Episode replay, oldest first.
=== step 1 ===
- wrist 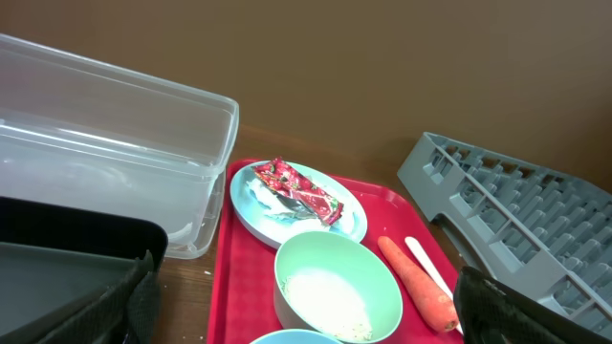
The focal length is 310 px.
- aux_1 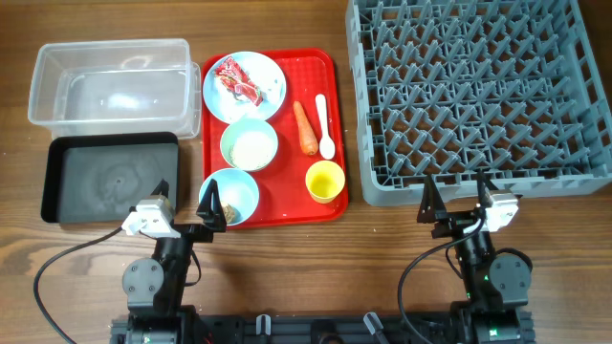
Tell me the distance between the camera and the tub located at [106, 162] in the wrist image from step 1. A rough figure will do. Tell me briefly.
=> It's 230 mm away.
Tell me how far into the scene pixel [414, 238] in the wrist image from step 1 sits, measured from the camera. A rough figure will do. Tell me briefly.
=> It's 442 mm away.
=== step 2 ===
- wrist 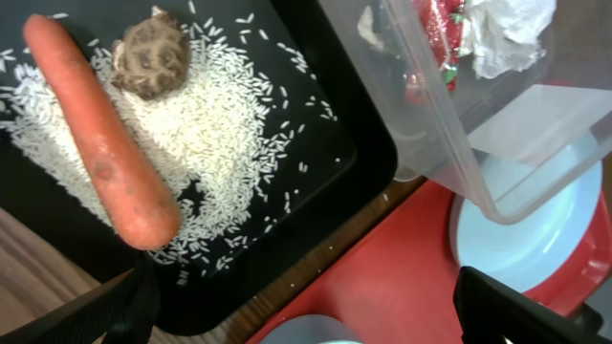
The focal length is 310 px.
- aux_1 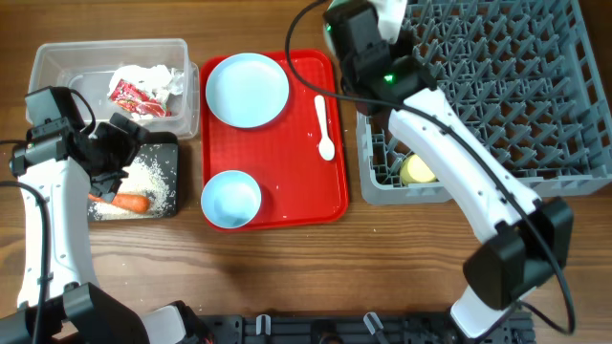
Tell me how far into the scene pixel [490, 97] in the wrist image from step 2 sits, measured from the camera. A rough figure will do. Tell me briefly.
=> I'd estimate 253 mm.
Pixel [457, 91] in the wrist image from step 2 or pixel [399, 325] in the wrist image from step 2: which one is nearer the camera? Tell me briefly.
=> Pixel [457, 91] in the wrist image from step 2 is closest.
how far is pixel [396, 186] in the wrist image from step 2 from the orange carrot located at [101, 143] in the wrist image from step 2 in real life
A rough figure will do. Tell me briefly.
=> ~212 mm
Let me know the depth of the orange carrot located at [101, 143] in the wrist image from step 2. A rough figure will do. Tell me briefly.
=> 160 mm.
